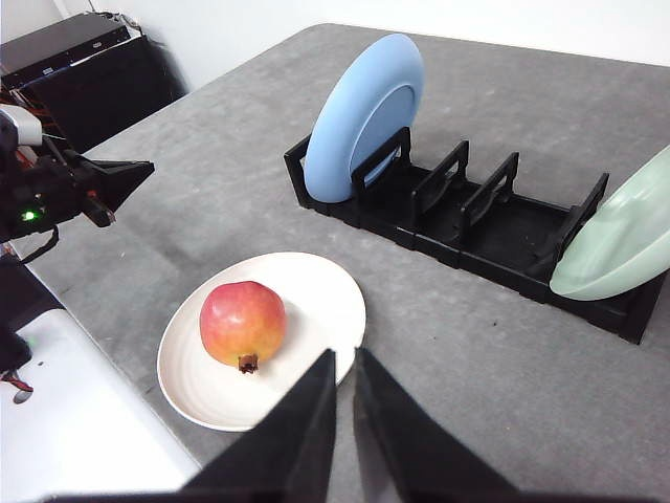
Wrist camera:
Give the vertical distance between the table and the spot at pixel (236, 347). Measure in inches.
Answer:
1.7 inches
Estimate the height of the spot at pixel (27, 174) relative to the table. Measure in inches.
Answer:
7.1 inches
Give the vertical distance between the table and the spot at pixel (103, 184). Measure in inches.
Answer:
5.3 inches
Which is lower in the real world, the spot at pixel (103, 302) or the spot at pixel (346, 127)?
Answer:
The spot at pixel (103, 302)
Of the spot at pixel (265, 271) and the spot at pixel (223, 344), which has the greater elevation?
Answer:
The spot at pixel (223, 344)
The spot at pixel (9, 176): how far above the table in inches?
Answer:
7.4 inches
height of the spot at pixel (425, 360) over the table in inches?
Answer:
0.0 inches
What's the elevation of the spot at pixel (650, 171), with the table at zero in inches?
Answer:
2.6 inches
